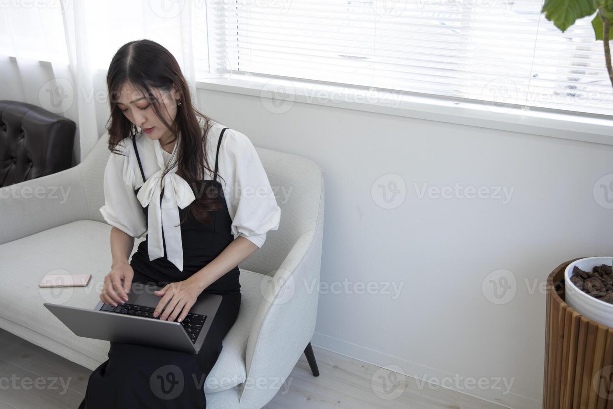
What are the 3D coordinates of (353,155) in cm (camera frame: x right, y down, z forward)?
(16, -17, 175)

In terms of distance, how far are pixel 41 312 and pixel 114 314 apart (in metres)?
0.55

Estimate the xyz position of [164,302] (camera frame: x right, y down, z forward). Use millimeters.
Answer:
(-381, 263, 1358)

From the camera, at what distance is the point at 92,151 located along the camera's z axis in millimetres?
2162

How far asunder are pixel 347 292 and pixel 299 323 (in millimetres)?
422

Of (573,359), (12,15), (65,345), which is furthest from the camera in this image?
(12,15)

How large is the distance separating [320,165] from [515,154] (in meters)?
0.66

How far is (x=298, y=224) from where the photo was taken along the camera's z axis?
5.43ft

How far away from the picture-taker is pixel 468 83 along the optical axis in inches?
62.6

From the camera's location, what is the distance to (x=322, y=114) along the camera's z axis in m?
1.76

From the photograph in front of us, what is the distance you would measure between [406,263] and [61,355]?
3.86ft

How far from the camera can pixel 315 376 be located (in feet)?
6.27

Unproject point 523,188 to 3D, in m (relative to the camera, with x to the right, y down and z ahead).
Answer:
(0.66, -0.05, 1.53)

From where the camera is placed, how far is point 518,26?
146 centimetres

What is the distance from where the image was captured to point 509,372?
5.66 ft

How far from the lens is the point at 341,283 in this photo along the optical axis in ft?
6.37

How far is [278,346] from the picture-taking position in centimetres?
143

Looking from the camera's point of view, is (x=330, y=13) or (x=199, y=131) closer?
(x=199, y=131)

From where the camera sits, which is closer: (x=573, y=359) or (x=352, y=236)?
(x=573, y=359)

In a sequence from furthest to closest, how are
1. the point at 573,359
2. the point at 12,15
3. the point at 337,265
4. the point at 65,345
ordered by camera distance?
the point at 12,15
the point at 337,265
the point at 65,345
the point at 573,359

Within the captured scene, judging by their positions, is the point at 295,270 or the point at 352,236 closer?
the point at 295,270

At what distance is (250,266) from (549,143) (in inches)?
42.1

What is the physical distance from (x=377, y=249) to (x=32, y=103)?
1819 millimetres
